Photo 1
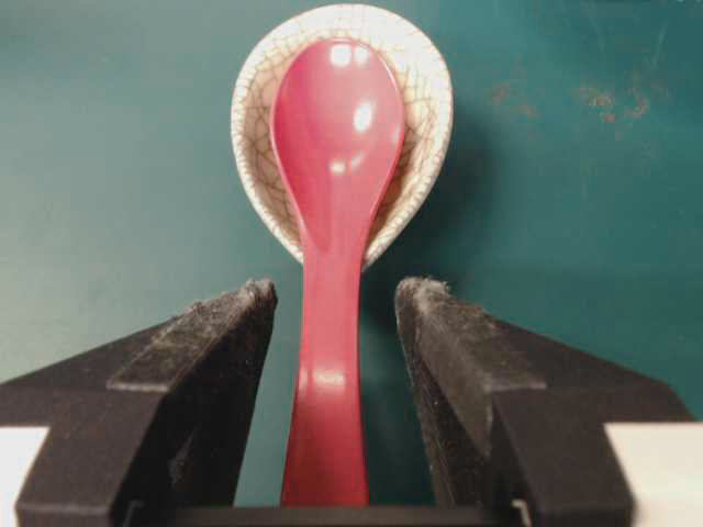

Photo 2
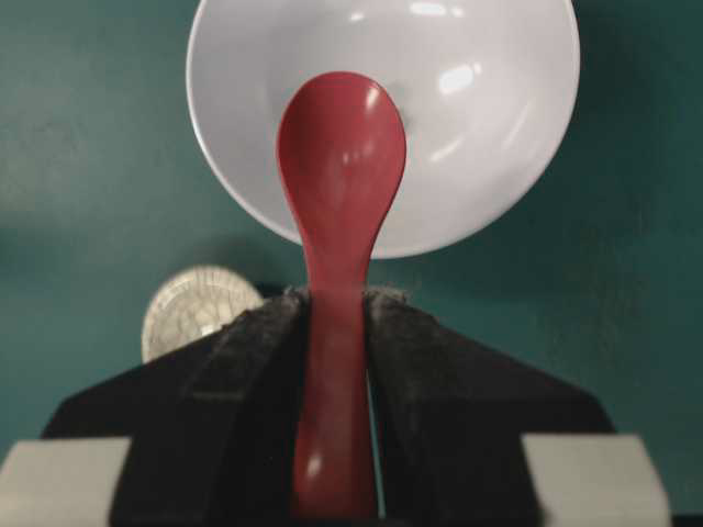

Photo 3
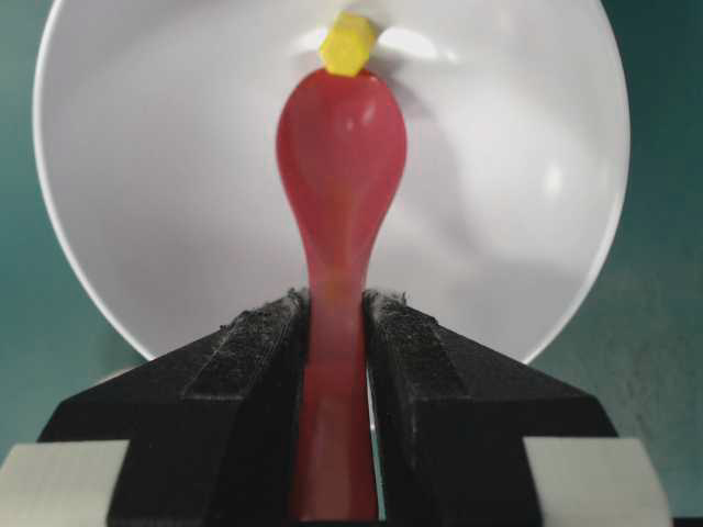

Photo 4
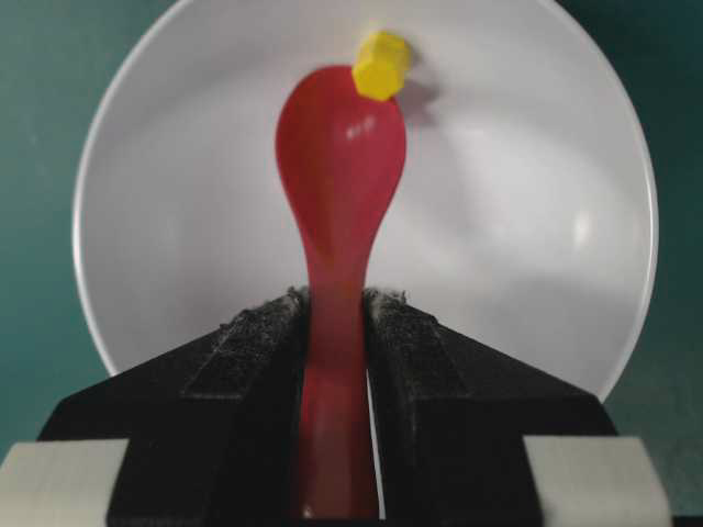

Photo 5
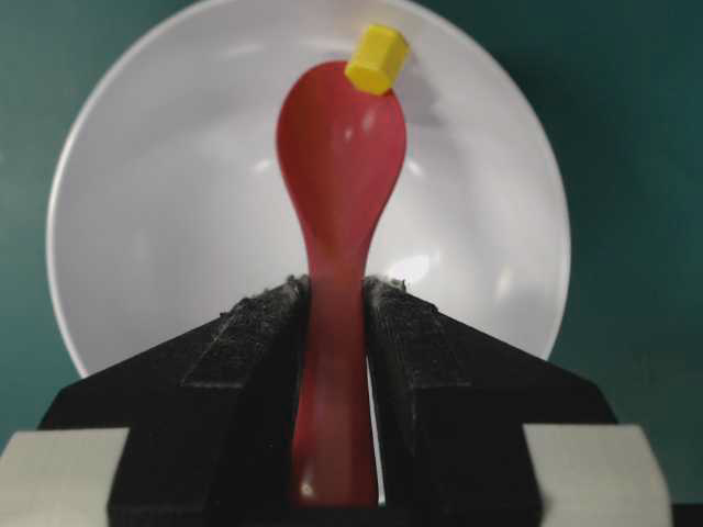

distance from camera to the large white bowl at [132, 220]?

About 0.26 metres from the camera.

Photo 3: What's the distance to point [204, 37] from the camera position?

I'd estimate 0.23 metres.

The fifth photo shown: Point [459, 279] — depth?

0.25 metres, roughly.

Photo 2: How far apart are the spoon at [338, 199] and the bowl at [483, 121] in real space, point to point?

That's roughly 0.17 metres.

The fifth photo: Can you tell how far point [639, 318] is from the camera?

Its depth is about 0.28 metres.

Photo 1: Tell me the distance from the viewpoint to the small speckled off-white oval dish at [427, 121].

Close to 0.20 metres.

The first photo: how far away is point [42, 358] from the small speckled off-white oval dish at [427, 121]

That's roughly 0.13 metres.

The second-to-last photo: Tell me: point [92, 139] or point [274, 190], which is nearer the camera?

That's point [92, 139].

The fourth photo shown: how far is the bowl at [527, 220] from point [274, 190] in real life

That's roughly 0.09 metres.

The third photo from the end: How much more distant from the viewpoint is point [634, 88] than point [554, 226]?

Point [634, 88] is 0.04 metres farther back.

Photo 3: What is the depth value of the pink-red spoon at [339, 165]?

Roughly 0.18 metres from the viewpoint.

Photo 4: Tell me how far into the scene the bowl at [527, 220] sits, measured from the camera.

It's about 0.23 metres away.

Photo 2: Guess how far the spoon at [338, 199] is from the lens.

0.18 metres from the camera.

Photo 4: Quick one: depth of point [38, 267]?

Its depth is about 0.31 metres.

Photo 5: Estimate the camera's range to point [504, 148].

0.24 metres, roughly.

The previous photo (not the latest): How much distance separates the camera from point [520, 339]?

I'd say 0.22 metres.

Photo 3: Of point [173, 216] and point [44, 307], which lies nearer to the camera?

Point [173, 216] is the nearer one.

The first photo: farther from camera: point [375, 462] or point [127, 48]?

Point [127, 48] lies farther out.

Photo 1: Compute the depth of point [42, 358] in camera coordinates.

0.21 metres or so.

